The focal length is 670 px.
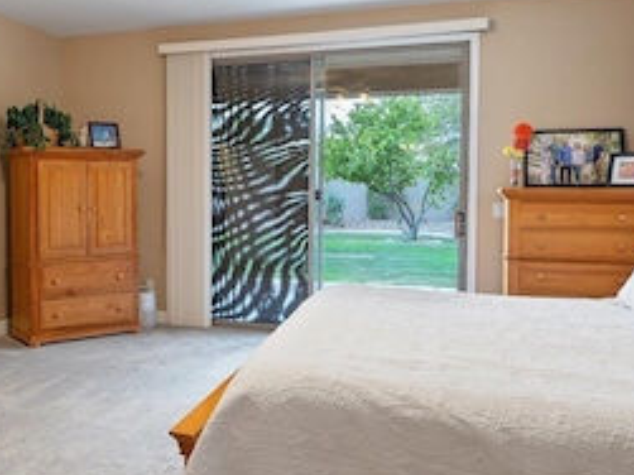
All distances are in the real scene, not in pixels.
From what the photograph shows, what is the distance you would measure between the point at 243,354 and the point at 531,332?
2.49 metres

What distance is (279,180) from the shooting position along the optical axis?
5.70 metres

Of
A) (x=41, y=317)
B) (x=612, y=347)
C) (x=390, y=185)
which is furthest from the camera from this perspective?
(x=390, y=185)

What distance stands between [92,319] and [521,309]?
3213mm

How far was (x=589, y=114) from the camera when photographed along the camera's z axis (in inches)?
202

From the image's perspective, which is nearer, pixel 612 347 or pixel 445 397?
pixel 445 397

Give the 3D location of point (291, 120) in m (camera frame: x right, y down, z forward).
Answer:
(-0.26, -0.99, 5.62)

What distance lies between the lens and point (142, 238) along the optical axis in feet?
18.9

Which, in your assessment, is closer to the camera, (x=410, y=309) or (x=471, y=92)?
(x=410, y=309)

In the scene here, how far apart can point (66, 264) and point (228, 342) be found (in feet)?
4.50

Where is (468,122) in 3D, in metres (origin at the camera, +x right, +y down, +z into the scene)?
(1.05, -0.87, 5.33)

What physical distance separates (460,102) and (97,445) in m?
3.73

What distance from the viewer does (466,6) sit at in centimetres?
517

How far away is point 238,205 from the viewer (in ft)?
18.9

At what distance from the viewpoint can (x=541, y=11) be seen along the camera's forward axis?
202 inches

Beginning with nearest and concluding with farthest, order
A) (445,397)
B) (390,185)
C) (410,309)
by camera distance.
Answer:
(445,397), (410,309), (390,185)

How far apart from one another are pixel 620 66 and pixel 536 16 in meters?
0.64

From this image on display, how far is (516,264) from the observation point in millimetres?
4674

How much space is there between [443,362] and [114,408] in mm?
2070

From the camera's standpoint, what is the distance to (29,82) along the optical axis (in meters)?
5.20

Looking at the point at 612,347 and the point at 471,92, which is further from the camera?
the point at 471,92

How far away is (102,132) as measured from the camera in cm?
533

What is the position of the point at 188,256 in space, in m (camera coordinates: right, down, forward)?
(-1.14, 0.16, 5.65)
